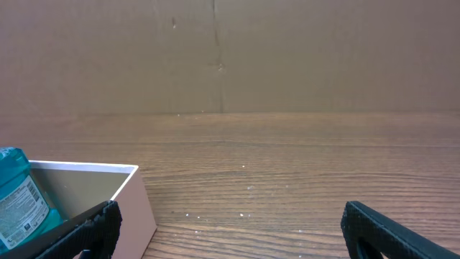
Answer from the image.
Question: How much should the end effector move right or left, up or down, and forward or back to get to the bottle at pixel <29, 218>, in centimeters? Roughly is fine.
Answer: 23 cm left, 13 cm down and 12 cm forward.

